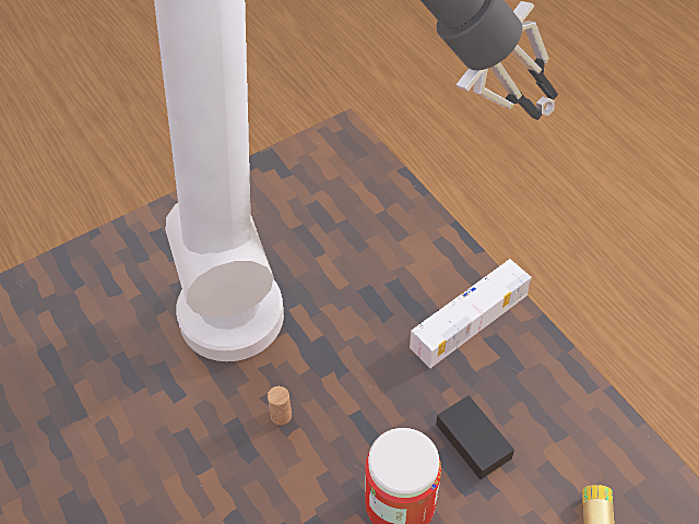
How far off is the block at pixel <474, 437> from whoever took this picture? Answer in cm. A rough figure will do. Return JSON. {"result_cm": 109}
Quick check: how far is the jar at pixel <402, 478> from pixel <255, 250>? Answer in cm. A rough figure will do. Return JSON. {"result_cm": 31}
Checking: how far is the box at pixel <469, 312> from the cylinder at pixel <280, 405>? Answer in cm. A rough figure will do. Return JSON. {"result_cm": 27}
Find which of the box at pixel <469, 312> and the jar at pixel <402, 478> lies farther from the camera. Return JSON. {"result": "box"}
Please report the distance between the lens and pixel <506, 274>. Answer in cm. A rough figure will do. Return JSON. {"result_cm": 121}
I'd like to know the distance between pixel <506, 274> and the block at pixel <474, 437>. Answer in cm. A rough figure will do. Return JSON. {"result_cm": 23}
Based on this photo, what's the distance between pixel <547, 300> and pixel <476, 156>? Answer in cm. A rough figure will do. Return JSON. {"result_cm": 52}
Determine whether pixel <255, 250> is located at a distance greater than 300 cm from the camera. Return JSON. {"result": false}
